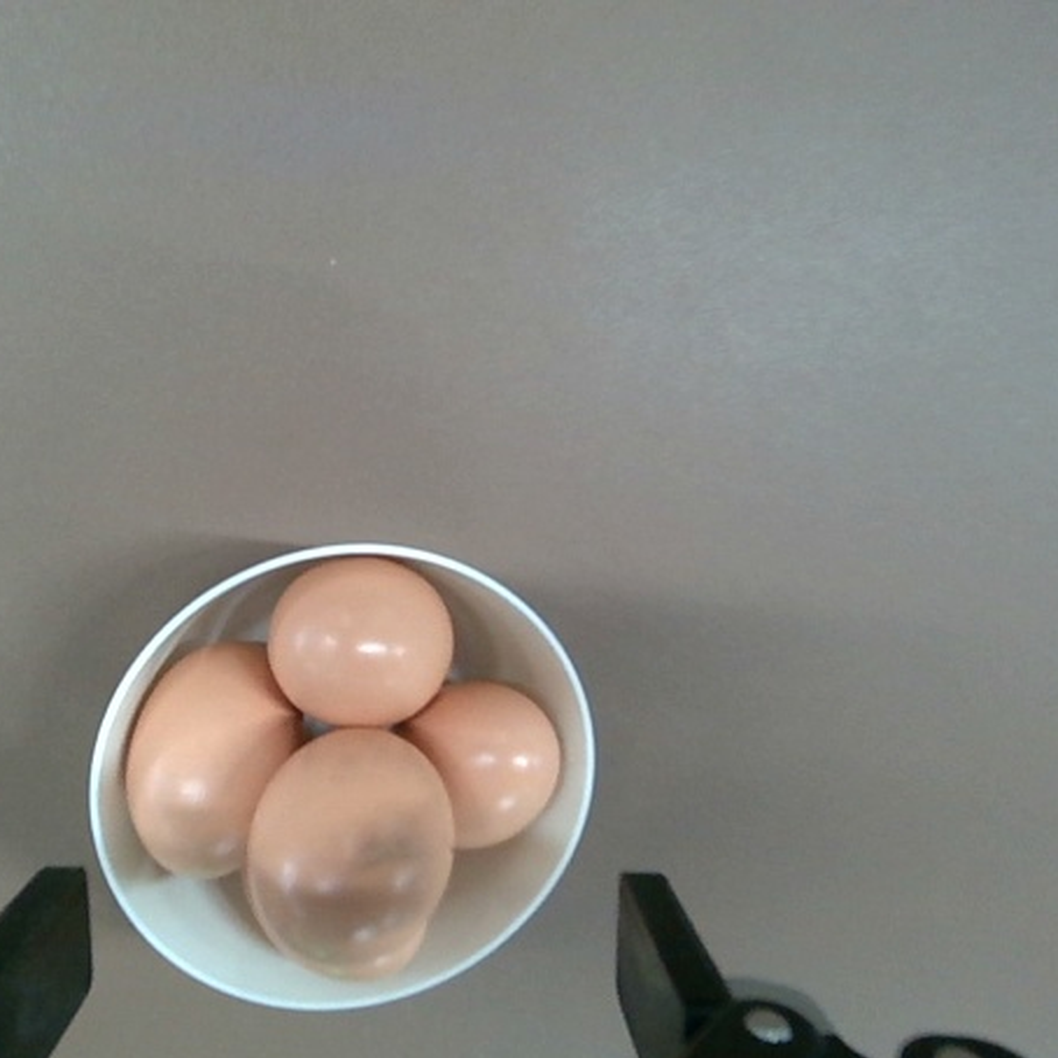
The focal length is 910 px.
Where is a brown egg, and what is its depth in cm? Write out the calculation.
Position in the image: (360, 628)
Opposite edges: (269, 642), (453, 642)
Apparent size = 453 − 269 = 184 px
Real size ≈ 4.3 cm
Depth = focal length × real size ÷ apparent size = 910 × 4.3 ÷ 184 = 21.3 cm
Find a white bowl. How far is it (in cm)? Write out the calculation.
Position in the image: (194, 921)
Opposite edges: (165, 954), (519, 600)
Apparent size = √((519 − 165)² + (954 − 600)²) = 501 px
Real size ≈ 11.7 cm
Depth = focal length × real size ÷ apparent size = 910 × 11.7 ÷ 501 = 21.3 cm
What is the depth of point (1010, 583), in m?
0.295
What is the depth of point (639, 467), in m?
0.258
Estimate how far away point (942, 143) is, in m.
0.257
